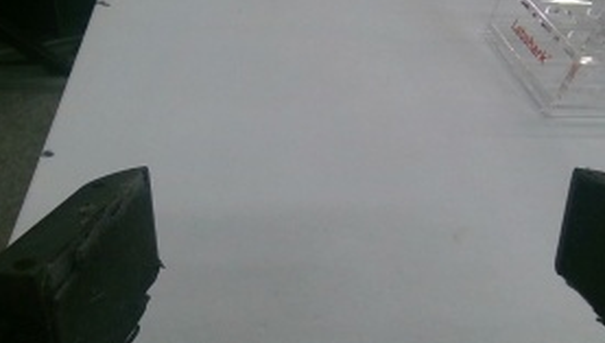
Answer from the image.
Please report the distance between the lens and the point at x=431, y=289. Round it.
16 cm
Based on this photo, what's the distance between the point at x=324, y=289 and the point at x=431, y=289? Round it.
4 cm
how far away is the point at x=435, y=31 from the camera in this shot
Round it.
28 cm
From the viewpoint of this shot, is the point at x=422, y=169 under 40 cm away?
Yes
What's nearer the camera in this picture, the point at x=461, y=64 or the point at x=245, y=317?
The point at x=245, y=317
